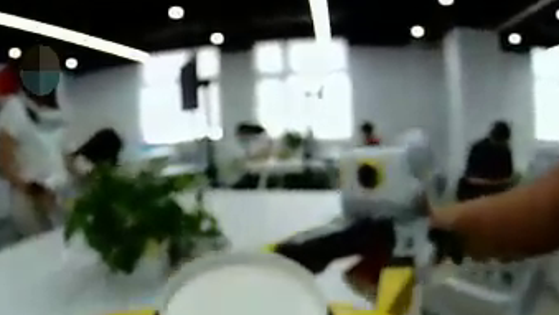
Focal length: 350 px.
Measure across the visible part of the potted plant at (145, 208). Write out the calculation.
Actual size: about 22.8 cm
Opposite edges: (140, 260), (149, 171)
Size in pixels = sqrt((149 - 140)^2 + (260 - 171)^2) = 89 px
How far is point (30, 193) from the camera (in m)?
1.377
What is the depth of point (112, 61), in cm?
642.4
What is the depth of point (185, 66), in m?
2.332
